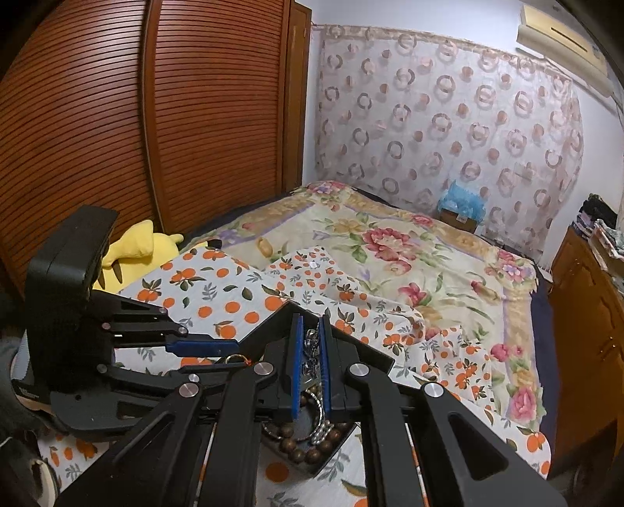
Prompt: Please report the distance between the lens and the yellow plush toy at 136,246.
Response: 538 millimetres

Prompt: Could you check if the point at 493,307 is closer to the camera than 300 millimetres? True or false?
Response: false

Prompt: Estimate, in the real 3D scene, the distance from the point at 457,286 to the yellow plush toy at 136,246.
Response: 1081 millimetres

